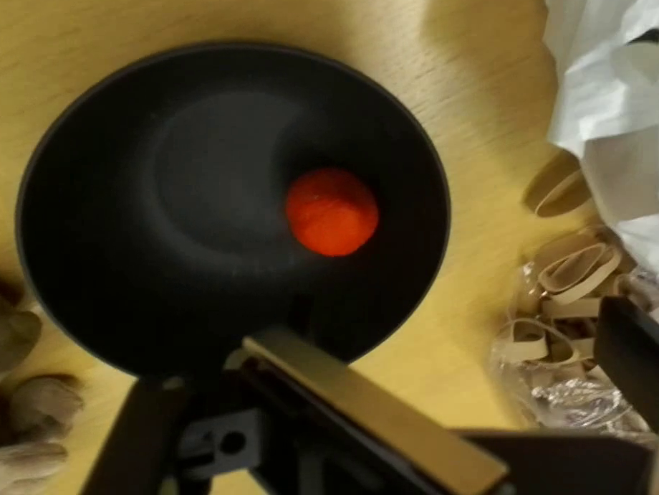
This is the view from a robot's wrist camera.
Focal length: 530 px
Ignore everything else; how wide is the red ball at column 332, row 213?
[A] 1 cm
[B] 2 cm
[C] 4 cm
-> C
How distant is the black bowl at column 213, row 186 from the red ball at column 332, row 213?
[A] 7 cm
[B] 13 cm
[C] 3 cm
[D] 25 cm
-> A
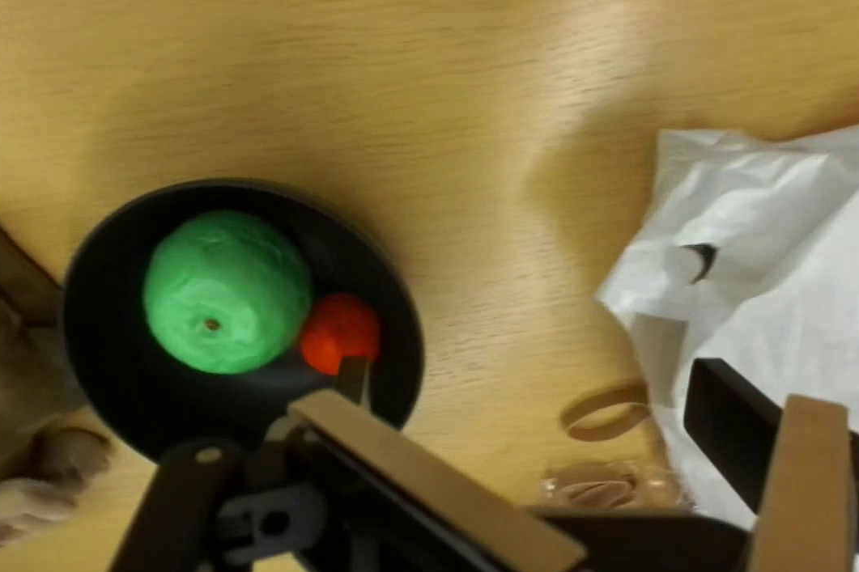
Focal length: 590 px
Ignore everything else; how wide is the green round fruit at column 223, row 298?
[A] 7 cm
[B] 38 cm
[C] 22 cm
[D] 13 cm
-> A
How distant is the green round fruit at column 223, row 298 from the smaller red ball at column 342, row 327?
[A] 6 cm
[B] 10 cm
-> A
